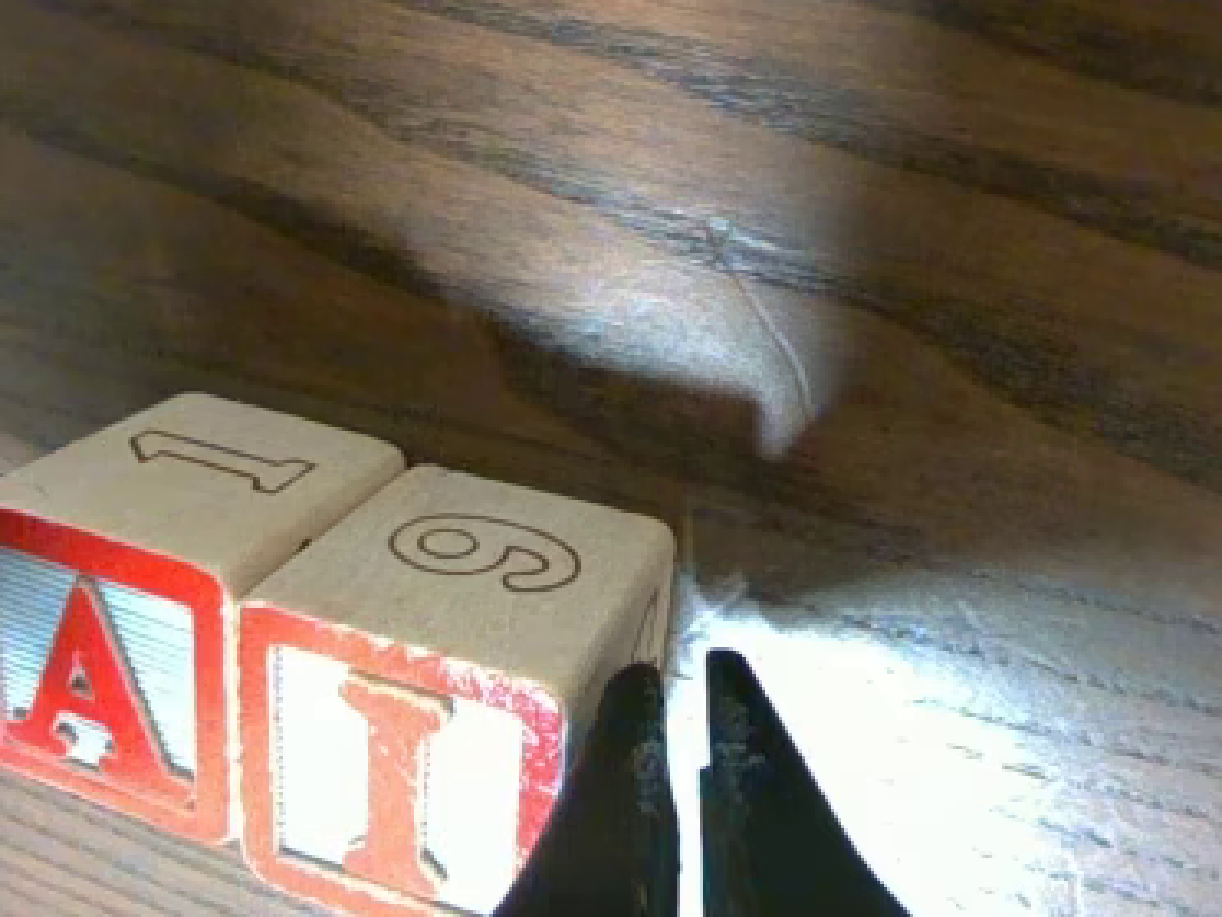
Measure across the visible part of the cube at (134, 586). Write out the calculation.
True size ≈ 3.9 cm
Edge pixels: (45, 779), (220, 401)
Size in pixels = √((220 − 45)² + (779 − 401)²) = 417 px
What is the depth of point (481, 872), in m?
0.087
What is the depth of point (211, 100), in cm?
10.9
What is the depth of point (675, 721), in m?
0.082
